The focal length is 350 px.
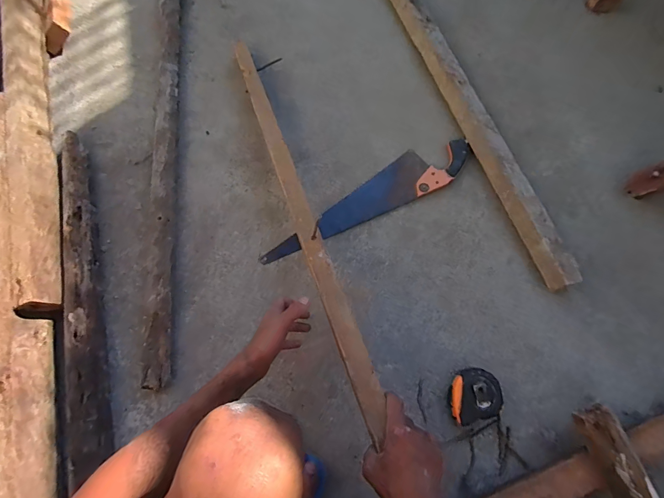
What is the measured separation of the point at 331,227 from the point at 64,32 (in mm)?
873

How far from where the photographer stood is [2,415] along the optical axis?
1.745ft

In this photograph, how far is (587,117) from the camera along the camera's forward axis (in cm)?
81.5

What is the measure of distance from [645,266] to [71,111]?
129.3cm

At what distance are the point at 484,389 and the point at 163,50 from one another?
39.74 inches

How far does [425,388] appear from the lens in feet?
2.008

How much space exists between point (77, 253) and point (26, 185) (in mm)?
164

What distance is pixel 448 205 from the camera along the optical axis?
0.729 meters

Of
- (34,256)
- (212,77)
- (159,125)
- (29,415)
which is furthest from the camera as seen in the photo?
(212,77)

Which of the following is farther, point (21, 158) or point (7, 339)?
point (21, 158)

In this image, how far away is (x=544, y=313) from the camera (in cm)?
64.7

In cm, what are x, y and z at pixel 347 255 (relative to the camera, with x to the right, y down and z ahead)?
(3.1, 1.2, 69.3)

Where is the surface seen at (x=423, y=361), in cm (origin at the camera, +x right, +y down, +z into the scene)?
(16.5, 20.2, 62.6)

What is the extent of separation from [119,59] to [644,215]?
126.0 centimetres

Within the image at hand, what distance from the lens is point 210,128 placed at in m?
0.821

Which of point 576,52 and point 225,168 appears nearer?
point 225,168

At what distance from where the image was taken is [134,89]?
2.784ft

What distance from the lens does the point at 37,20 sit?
83.1cm

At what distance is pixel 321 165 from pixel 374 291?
11.67 inches

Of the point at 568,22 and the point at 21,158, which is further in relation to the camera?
the point at 568,22

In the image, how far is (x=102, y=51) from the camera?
0.888 m

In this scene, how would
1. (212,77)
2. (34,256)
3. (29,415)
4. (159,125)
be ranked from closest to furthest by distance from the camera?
(29,415), (34,256), (159,125), (212,77)

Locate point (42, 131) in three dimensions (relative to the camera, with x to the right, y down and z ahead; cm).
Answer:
(-60.7, -24.7, 73.0)
